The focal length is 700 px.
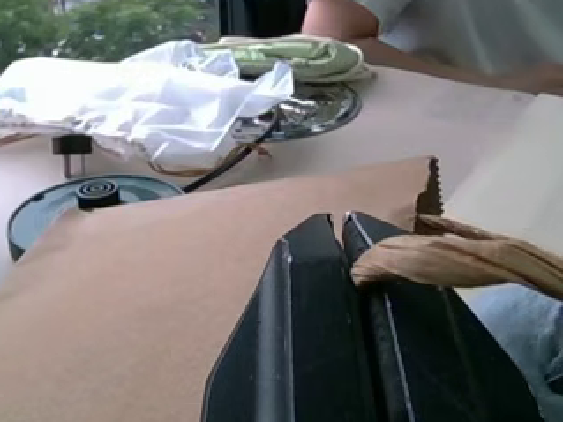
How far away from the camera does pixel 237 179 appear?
1.714 feet

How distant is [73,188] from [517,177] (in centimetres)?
32.7

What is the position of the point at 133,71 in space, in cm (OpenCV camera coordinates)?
(-12.3, -11.5, 58.1)

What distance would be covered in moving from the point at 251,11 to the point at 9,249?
2.064 feet

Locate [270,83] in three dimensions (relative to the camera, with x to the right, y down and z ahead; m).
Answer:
(-0.009, -0.105, 0.585)

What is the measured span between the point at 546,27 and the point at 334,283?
95.8cm

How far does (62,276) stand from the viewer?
9.05 inches

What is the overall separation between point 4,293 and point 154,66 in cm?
39.3

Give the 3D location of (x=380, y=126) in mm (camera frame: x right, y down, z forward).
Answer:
(87, -74, 624)

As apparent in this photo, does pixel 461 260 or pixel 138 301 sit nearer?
pixel 461 260

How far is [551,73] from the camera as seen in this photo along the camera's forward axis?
92.6cm

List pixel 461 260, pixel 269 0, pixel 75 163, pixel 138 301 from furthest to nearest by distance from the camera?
pixel 269 0 → pixel 75 163 → pixel 138 301 → pixel 461 260

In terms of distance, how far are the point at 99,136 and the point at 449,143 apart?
0.934ft

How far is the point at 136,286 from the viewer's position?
0.213 m

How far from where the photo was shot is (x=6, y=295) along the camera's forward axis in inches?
8.75

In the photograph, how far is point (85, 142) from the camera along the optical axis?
52.3cm

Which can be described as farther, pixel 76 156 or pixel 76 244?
pixel 76 156

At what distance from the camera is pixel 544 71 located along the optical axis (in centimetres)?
92.6

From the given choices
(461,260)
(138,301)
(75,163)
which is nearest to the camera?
(461,260)

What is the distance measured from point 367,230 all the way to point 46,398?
0.404 feet

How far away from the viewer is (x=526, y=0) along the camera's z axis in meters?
0.915

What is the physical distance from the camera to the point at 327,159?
0.561 metres

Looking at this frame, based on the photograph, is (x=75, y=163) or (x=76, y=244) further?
(x=75, y=163)
